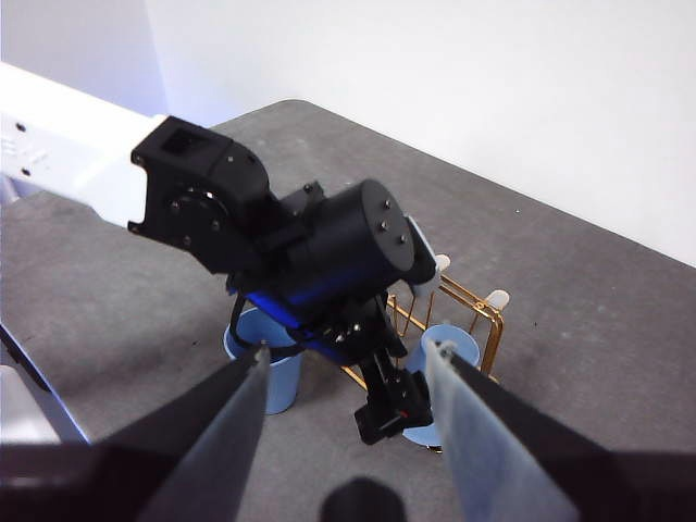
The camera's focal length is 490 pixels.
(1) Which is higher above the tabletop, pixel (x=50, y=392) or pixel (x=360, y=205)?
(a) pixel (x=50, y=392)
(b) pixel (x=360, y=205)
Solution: b
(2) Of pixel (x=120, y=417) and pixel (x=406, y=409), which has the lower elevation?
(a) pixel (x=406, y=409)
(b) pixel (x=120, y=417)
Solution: b
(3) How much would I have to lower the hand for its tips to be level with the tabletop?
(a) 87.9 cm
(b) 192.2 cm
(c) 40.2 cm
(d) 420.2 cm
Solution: c
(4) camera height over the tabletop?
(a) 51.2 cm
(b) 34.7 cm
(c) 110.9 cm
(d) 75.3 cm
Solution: a
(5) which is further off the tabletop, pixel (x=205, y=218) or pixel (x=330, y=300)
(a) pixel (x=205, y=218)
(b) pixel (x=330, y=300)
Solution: a
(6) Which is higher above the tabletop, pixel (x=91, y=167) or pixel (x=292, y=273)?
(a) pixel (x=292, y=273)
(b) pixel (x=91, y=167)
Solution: b
